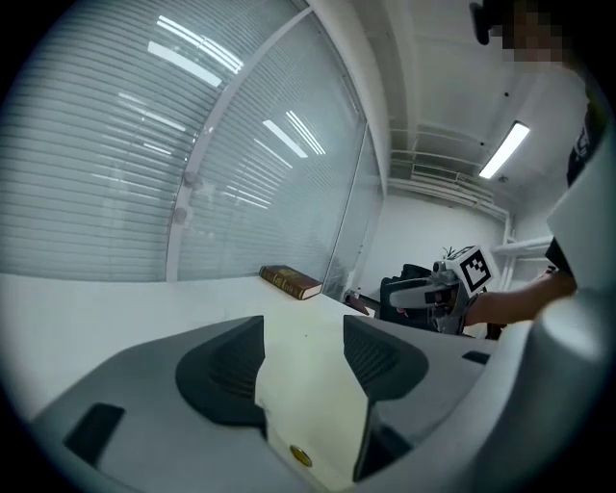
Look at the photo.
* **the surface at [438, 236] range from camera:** 2.5 m
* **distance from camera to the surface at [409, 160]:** 2.5 m
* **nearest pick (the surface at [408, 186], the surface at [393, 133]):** the surface at [393, 133]
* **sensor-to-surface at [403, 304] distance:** 0.2 m
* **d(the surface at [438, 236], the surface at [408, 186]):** 1.3 m
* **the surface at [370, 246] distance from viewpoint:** 2.9 m
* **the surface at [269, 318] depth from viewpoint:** 0.3 m
